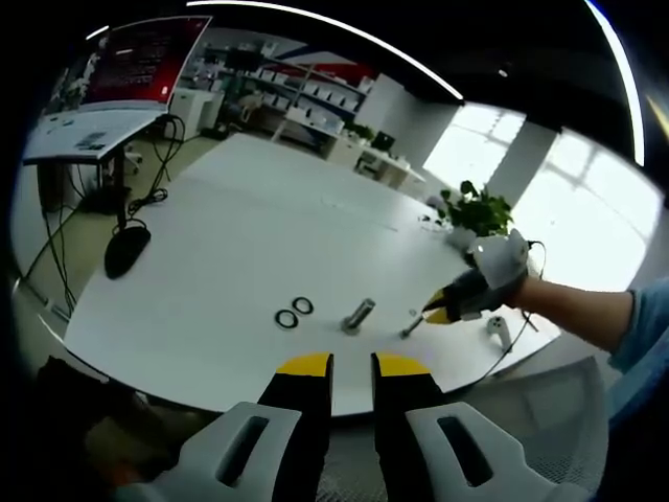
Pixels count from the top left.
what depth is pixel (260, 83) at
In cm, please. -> It's 358.8 cm away.
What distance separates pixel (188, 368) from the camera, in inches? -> 7.3 in, roughly.
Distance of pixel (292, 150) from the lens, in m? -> 1.073 m.
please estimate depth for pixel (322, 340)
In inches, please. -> Looks like 12.4 in.
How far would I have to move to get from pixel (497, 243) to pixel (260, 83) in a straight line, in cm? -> It comes to 554.8 cm.
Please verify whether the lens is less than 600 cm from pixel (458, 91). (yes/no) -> Yes.
